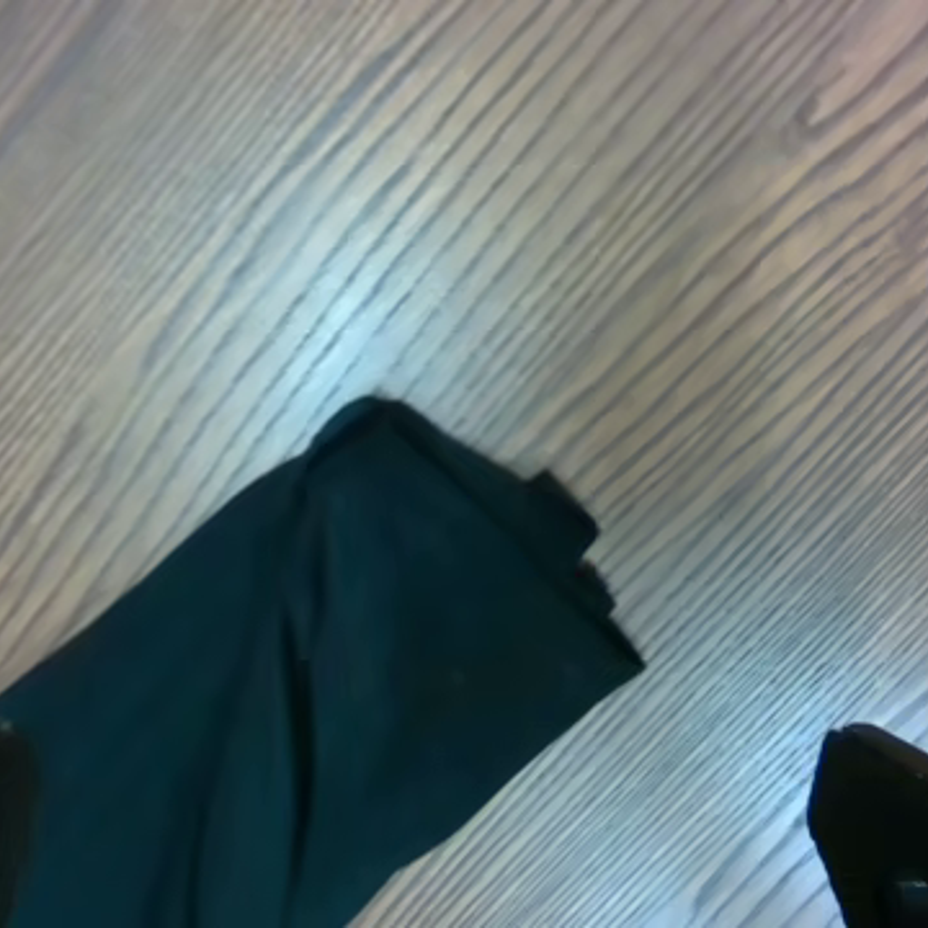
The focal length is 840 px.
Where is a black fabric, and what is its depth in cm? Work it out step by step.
Location: (295, 707)
Opposite edges: (165, 559), (417, 857)
Size in the image = √((417 − 165)² + (857 − 559)²) = 390 px
Actual size ≈ 14.3 cm
Depth = focal length × actual size / size in the image = 840 × 14.3 / 390 = 30.8 cm
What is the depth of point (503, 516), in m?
0.29
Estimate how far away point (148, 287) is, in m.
0.30
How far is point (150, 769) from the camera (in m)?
0.31
